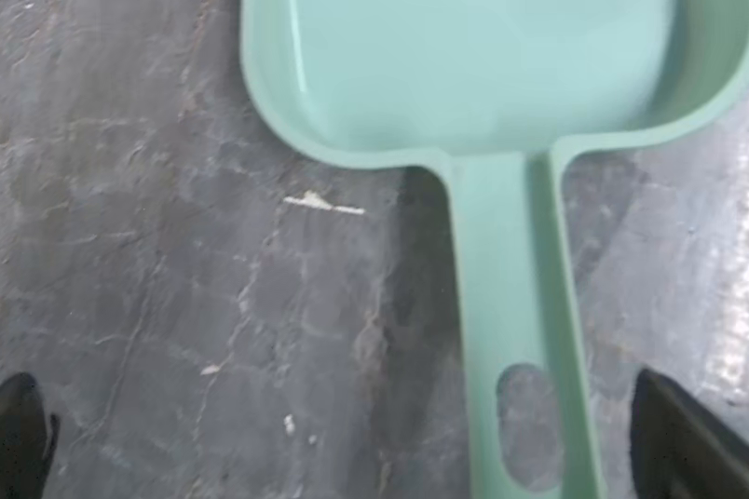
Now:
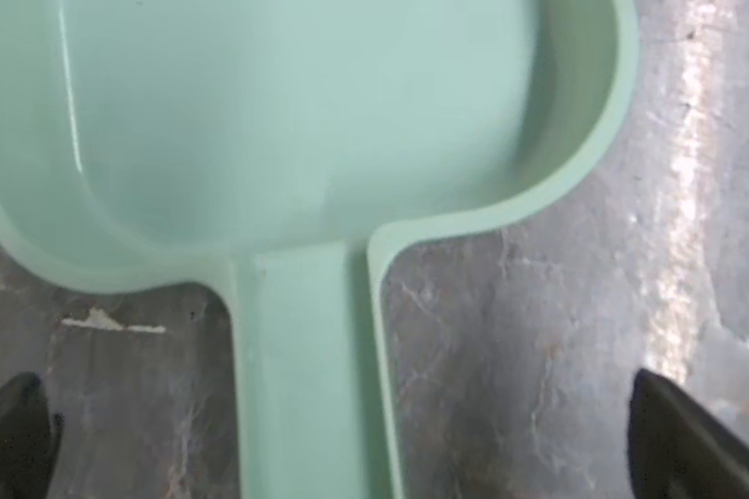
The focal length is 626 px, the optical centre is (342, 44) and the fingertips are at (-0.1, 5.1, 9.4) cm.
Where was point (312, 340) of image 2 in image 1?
[499, 218]
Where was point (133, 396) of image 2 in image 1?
[339, 257]
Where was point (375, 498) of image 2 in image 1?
[549, 325]
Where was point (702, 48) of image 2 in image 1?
out of view
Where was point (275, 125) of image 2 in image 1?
[458, 63]
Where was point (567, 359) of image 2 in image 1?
[684, 261]
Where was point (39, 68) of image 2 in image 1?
[276, 7]
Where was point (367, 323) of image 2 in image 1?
[547, 206]
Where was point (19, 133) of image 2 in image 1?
[266, 54]
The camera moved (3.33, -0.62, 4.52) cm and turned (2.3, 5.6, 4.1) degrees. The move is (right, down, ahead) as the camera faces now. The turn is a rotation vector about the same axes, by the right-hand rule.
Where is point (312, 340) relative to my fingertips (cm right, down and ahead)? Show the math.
In image 1: (499, 218)
Lens distortion: small
Without the rotation = (499, 218) rotated by (-2.3, -5.6, -4.1) degrees = (450, 232)
Shift in x = 450 - 312 = 138 px
Pixels from centre = 450 - 342 = 108 px
Depth = (focal length * move right - pixels from centre * move ahead) / shift = (626 * 3.33 - 108 * 4.52) / 138 = (2084.58 - 488.16) / 138 = 1596.42 / 138 = 11.6 cm
Right of the camera ≈ -0.5 cm
Down from the camera ≈ 5.1 cm
Offset = (right, down, depth) - fingertips = (-0.5, 5.1, 11.6) - (-0.1, 5.1, 9.4) = (-0.4, 0.0, 2.2) cm
Between the fingers? no
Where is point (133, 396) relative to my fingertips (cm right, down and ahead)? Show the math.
In image 1: (339, 257)
Lens distortion: small
Without the rotation = (339, 257) rotated by (-2.3, -5.6, -4.1) degrees = (294, 288)
Shift in x = 294 - 133 = 161 px
Pixels from centre = 294 - 342 = -48 px
Depth = (focal length * move right - pixels from centre * move ahead) / shift = (626 * 3.33 - (-48) * 4.52) / 161 = (2084.58 - (-216.96)) / 161 = 2301.54 / 161 = 14.3 cm
Right of the camera ≈ -4.8 cm
Down from the camera ≈ 7.5 cm
Offset = (right, down, depth) - fingertips = (-4.8, 7.5, 14.3) - (-0.1, 5.1, 9.4) = (-4.7, 2.4, 4.9) cm
Between the fingers? no
